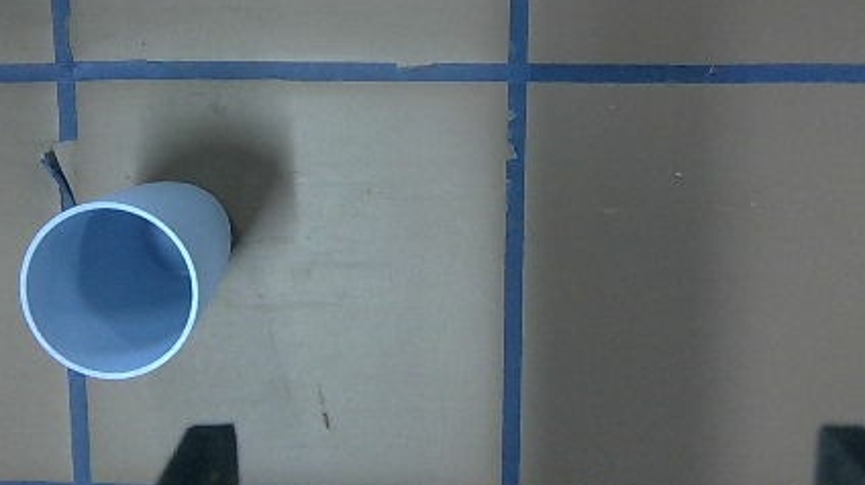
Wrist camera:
Moving straight along its axis, the tool tip reaches the level of the cup at (121,270) after thirty-three centimetres.
In the photo, the cup at (121,270) is found to the left of the gripper.
